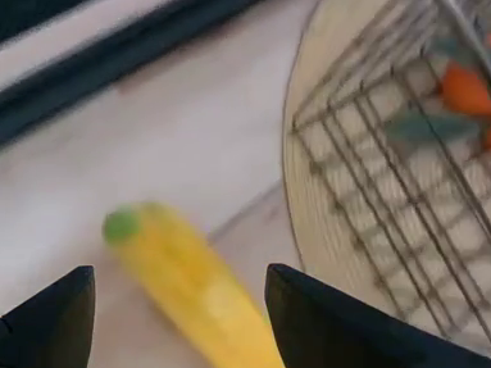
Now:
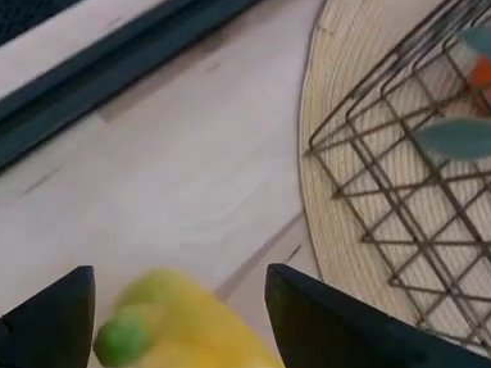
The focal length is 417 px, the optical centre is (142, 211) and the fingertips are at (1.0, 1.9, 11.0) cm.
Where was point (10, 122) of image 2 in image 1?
[34, 94]
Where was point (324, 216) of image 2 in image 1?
[302, 188]
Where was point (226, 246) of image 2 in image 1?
[215, 204]
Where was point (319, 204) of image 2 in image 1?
[298, 178]
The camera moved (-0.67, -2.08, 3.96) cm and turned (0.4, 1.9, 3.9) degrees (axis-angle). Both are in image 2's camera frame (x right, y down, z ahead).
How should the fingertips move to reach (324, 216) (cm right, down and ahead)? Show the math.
Match in image 1: (302, 188)
Lens distortion: small
Corrected for the turn = (302, 188) rotated by (-0.4, -1.9, -3.9) degrees = (284, 181)
Shift in x = 284 − 324 = -40 px
Pixels from centre = 284 − 142 = 142 px
Depth = (focal length × move right − pixels from centre × move ahead) / shift = (417 × (-0.67) − 142 × 3.96) / (-40) = (-279.39 − 562.32) / (-40) = -841.71 / (-40) = 21.0 cm
Right of the camera = (x − centre x) × depth / focal length = (324 − 142) × 21.0 / 417 = 9.2 cm
Down from the camera = (y − centre y) × depth / focal length = (216 − 211) × 21.0 / 417 = 0.3 cm
Offset = (right, down, depth) − fingertips = (9.2, 0.3, 21.0) − (1.0, 1.9, 11.0) = (8.2, -1.6, 10.0) cm
Is that point where the fingertips would close? no
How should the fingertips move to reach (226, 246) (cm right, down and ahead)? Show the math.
Match in image 1: (215, 204)
Lens distortion: small
Corrected for the turn = (215, 204) rotated by (-0.4, -1.9, -3.9) degrees = (200, 202)
Shift in y = 202 − 246 = -44 px
Pixels from centre = 202 − 211 = -9 px
Depth = (focal length × move down − pixels from centre × move ahead) / shift = (417 × (-2.08) − (-9) × 3.96) / (-44) = (-867.36 − (-35.64)) / (-44) = -831.72 / (-44) = 18.9 cm
Right of the camera = (x − centre x) × depth / focal length = (226 − 142) × 18.9 / 417 = 3.8 cm
Down from the camera = (y − centre y) × depth / focal length = (246 − 211) × 18.9 / 417 = 1.6 cm
Offset = (right, down, depth) − fingertips = (3.8, 1.6, 18.9) − (1.0, 1.9, 11.0) = (2.8, -0.3, 7.9) cm
Is that point where the fingertips would close? no
